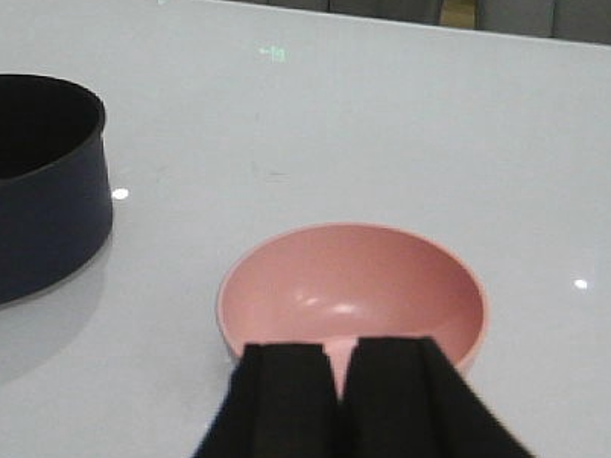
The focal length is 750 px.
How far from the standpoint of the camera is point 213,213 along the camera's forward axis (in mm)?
542

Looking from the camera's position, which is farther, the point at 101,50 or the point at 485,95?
the point at 101,50

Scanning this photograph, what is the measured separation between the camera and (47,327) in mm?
443

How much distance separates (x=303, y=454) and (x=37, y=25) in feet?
2.935

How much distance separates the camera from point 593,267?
0.487 metres

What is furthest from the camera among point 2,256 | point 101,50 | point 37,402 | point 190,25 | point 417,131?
point 190,25

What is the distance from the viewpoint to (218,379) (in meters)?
0.408

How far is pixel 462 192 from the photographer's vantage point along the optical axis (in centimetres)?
56.7

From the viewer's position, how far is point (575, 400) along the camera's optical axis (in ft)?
1.284

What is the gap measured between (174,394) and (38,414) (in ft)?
0.221

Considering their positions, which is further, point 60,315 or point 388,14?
point 388,14

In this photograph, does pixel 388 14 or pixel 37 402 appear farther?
pixel 388 14

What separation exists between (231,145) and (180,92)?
125mm

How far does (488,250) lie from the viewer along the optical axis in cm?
50.3

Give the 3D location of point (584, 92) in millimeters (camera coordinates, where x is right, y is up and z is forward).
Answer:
(270, 133, 716)

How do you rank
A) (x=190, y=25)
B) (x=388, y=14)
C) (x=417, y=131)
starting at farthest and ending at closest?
(x=388, y=14)
(x=190, y=25)
(x=417, y=131)

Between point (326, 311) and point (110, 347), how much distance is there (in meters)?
0.124

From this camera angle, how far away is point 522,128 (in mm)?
653

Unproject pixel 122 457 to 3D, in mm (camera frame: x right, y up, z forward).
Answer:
(-87, -108, 367)

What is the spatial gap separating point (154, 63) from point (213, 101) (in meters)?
0.122

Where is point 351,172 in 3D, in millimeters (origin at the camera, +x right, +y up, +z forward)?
(37, 45, 592)

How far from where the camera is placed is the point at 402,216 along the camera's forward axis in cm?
54.0

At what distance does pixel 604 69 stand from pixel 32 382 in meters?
0.626
